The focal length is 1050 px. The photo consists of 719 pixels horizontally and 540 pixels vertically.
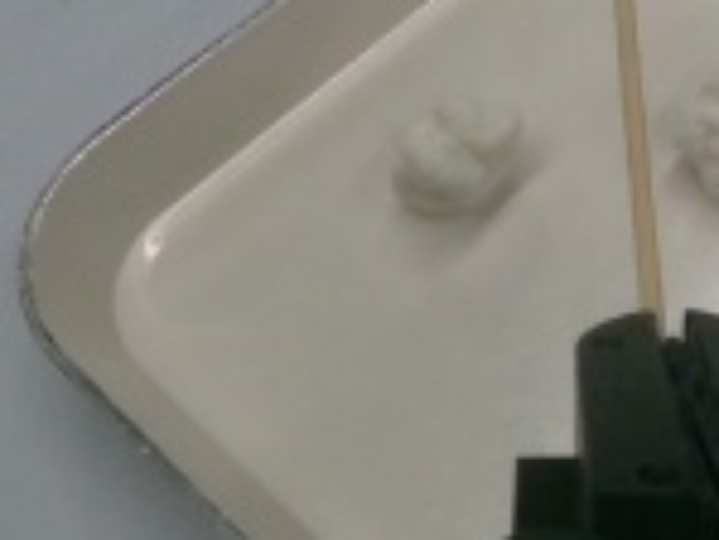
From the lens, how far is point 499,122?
175mm

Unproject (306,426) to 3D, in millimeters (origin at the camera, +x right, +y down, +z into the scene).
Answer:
(-8, 25, 170)

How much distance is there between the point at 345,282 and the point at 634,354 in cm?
8.7

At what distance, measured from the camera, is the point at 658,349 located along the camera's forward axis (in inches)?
4.03

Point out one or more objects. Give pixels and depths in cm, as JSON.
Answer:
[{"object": "thin wooden skewer", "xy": [634, 103], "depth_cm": 19.1}, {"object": "shallow white tray", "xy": [137, 175], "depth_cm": 18.9}]

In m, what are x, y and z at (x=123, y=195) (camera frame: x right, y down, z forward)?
(-0.039, -0.012, 0.188)

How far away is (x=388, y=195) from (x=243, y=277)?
0.029 metres

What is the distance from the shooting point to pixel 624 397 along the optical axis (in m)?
0.090

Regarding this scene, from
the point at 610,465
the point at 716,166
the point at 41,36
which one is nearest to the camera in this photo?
the point at 610,465

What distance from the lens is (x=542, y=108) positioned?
0.637 feet

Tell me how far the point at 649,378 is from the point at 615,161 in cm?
10.0

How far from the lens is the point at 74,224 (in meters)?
0.182

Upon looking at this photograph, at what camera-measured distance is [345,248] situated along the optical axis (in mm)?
186

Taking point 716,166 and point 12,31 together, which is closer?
point 716,166

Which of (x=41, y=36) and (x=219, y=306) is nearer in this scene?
(x=219, y=306)

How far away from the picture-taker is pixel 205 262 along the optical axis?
0.619ft

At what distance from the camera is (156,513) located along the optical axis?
168mm
